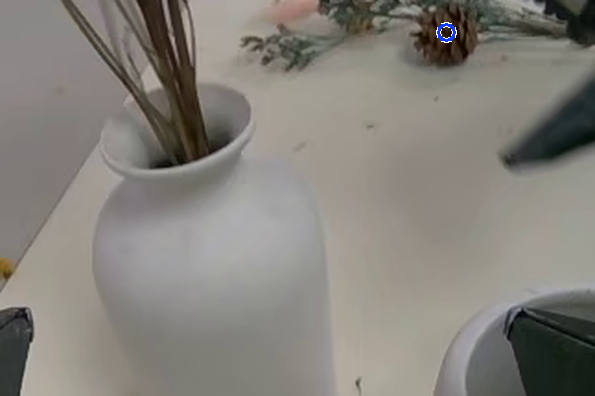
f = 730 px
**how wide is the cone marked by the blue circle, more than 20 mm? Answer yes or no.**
Yes

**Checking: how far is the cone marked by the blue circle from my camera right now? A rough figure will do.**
It's 454 mm away.

